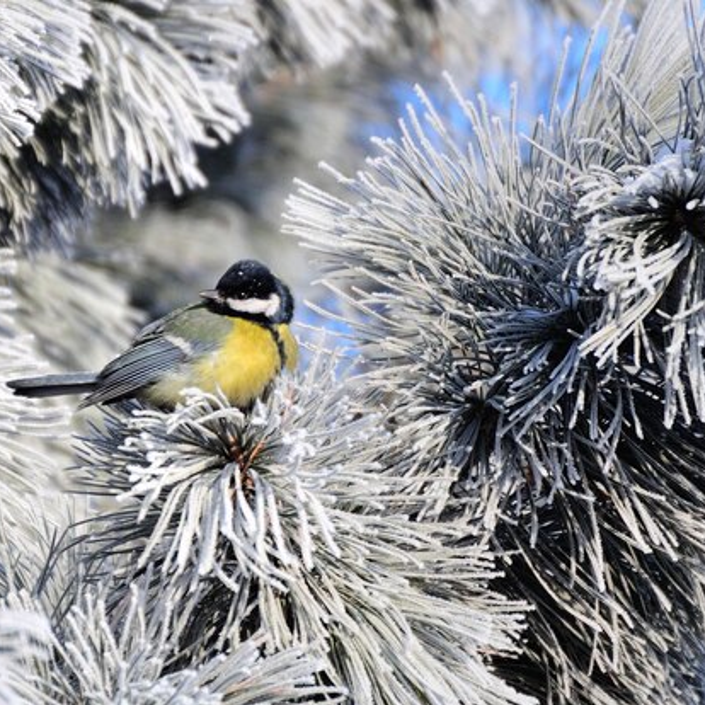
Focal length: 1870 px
From the lens, the great tit is about 32.2 inches away.
In this image, the depth of the spot at (646,521) is roughly 25.1 inches.
Measured in 3D, the distance from the great tit seen at (198,348) to the spot at (426,273) is 6.1 inches.
In the real scene, the spot at (642,521) and the spot at (671,562) are separated by 0.8 inches, point to point.
The distance between the lens and the spot at (671,562) is 26.0 inches.
From where the picture was taken, the spot at (642,521) is about 25.7 inches away.
From where the picture was taken, the spot at (426,273) is about 27.3 inches away.
